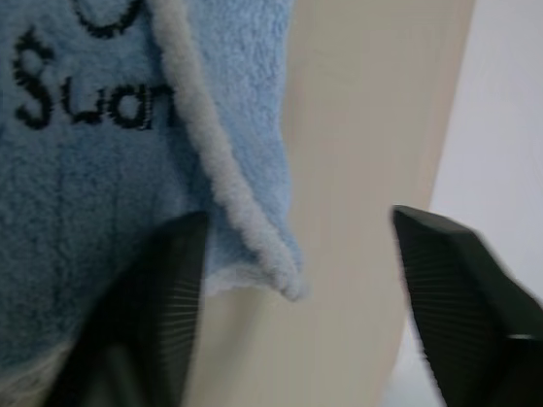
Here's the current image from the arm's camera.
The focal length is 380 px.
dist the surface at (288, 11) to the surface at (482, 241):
0.084 metres
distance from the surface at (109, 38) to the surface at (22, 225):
0.039 metres
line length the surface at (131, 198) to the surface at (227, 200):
0.023 metres
